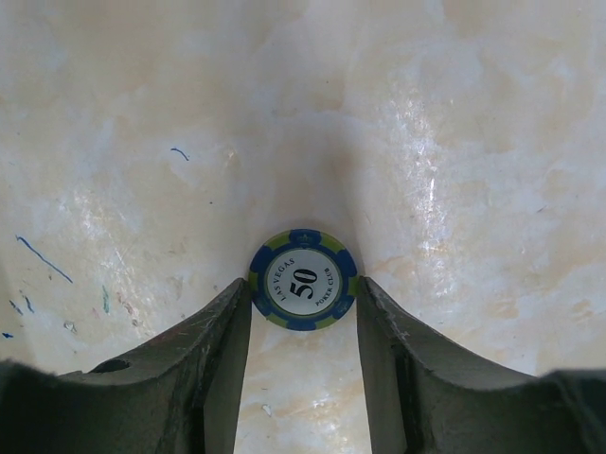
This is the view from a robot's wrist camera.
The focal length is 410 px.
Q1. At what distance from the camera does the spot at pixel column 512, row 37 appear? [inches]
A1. 4.8 in

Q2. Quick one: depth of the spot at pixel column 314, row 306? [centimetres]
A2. 14.7 cm

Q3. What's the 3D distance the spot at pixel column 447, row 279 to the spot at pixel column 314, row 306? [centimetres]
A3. 5.0 cm

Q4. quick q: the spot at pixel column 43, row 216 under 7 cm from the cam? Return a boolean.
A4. False

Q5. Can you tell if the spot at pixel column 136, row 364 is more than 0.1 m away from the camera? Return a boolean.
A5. False

